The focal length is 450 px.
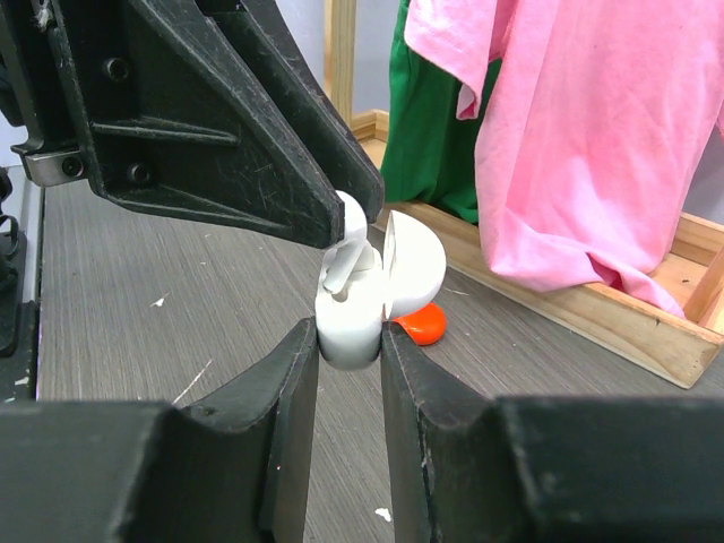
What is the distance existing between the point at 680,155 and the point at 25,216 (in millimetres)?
717

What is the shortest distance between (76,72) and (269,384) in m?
0.099

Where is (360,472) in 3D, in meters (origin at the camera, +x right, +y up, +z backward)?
(0.003, -0.130, -0.295)

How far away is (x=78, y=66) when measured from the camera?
0.384 ft

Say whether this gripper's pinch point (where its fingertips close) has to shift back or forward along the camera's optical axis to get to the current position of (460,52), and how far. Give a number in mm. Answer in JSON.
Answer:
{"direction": "forward", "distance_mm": 134}

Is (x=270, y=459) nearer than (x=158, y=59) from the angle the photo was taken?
Yes

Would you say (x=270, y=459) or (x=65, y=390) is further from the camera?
(x=65, y=390)

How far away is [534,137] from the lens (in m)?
0.408

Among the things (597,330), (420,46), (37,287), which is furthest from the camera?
(37,287)

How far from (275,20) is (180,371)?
0.296 metres

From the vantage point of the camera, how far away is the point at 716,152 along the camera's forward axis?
0.509m

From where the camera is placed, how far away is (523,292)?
0.436m

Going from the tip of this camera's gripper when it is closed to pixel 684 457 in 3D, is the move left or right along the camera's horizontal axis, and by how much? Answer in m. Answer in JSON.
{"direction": "right", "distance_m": 0.025}

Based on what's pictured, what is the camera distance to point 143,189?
14.0 cm

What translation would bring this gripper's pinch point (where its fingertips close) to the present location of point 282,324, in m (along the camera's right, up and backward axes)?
(-0.065, -0.025, -0.255)

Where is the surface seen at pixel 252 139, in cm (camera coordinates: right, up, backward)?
(-2.7, 3.5, -11.4)

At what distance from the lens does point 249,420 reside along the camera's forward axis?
66mm

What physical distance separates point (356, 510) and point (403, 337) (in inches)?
7.80

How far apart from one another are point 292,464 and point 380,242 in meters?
0.443

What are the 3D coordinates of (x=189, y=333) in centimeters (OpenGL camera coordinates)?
(-14.6, -5.0, -38.9)

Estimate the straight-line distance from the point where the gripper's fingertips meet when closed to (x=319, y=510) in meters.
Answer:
0.179

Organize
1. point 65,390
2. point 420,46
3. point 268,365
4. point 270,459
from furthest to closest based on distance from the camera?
point 65,390 > point 420,46 > point 268,365 > point 270,459

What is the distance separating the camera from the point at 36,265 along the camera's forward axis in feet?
1.485

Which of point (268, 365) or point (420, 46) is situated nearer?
point (268, 365)

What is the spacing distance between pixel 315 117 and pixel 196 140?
0.033 meters

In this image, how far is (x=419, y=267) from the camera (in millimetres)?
131

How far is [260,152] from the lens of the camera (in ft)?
0.375
